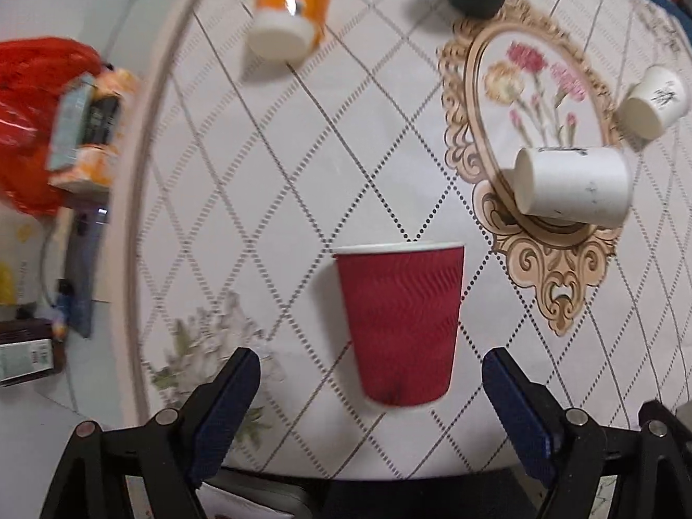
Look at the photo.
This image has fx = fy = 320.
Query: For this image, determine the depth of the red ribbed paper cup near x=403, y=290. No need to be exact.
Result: 18 centimetres
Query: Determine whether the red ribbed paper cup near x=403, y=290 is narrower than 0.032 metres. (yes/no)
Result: No
